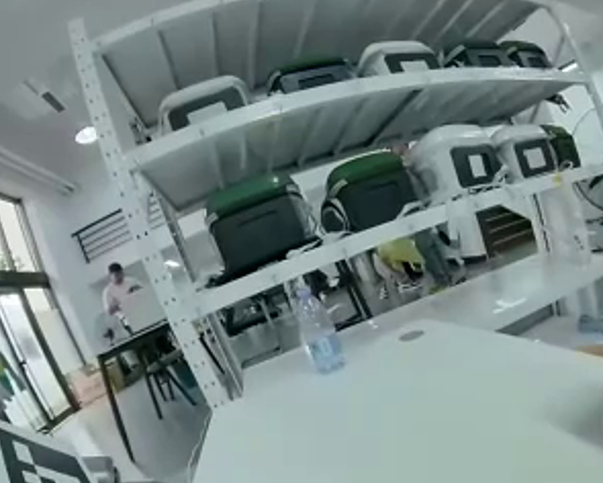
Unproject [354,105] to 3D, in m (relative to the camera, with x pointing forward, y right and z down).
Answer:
(1.046, 0.170, -0.456)

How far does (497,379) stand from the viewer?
34.8 centimetres

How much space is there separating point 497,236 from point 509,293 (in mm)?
3394

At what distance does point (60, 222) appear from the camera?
16.348ft

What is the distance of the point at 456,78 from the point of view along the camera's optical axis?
0.966m

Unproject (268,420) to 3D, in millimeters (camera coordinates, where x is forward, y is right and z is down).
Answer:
(497, -63, 323)

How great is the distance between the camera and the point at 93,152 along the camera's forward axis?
17.127 feet

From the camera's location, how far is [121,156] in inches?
30.21

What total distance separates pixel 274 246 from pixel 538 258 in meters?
1.510

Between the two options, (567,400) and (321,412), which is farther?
(321,412)

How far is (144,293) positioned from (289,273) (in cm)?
150.1

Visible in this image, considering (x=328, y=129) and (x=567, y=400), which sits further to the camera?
(x=328, y=129)

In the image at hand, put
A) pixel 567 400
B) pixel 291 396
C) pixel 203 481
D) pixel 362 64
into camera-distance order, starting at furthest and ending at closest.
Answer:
1. pixel 362 64
2. pixel 291 396
3. pixel 203 481
4. pixel 567 400

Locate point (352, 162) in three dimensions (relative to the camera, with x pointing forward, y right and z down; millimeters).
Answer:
(1045, 164, -262)

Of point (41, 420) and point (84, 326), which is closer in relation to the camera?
point (41, 420)

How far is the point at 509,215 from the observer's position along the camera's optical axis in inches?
163.89

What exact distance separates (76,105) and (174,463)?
5001 mm

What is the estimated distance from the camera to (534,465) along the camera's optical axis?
0.184 meters

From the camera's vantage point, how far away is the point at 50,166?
4.851 meters

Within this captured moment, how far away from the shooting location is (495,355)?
0.421 m

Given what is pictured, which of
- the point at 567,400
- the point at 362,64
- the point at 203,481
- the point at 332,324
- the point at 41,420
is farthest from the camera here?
the point at 41,420

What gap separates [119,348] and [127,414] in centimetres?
151.1

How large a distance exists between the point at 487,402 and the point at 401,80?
918 mm
